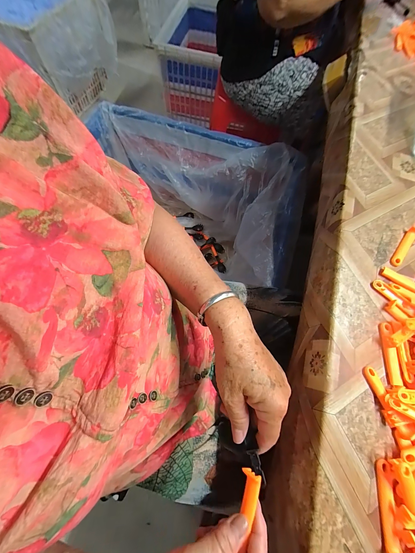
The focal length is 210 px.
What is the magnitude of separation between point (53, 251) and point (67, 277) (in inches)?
0.82

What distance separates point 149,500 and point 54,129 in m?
1.127

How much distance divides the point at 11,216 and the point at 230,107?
947mm

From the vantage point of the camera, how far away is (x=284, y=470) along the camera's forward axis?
25.1 centimetres

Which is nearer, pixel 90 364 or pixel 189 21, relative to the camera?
pixel 90 364

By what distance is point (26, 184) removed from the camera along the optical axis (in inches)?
5.43

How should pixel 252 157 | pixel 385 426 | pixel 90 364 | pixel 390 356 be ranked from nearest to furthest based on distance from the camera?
pixel 90 364
pixel 385 426
pixel 390 356
pixel 252 157

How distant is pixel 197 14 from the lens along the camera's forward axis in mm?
1116

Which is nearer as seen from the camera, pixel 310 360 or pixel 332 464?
pixel 332 464

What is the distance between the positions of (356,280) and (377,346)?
0.091 meters

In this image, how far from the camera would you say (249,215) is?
29.92 inches

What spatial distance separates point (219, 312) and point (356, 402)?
0.198m

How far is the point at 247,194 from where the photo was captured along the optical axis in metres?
0.815

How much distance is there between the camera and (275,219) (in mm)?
685

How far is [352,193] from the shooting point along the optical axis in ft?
1.176

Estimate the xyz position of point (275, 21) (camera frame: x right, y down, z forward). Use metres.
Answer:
(0.165, -0.610, 0.551)

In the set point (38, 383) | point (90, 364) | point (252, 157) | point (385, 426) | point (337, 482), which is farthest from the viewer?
point (252, 157)

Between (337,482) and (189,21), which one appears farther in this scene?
(189,21)

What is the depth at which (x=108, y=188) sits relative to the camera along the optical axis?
170mm

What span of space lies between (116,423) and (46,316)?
0.097 meters

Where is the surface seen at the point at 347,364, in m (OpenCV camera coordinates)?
(0.173, 0.110, 0.253)

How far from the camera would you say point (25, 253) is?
138 mm

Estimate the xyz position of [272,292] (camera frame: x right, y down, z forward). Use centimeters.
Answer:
(15.1, 4.0, 48.3)
